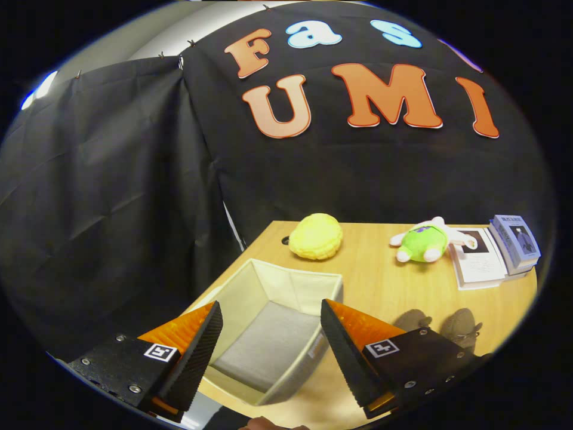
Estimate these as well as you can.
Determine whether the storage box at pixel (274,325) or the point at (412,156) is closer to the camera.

storage box at pixel (274,325)

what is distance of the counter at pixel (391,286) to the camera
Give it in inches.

15.8

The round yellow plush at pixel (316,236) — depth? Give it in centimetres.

52.6

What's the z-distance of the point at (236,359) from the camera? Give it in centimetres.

28.6

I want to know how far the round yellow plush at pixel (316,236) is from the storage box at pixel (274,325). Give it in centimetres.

28.4

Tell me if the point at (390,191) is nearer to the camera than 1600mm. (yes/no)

Yes.

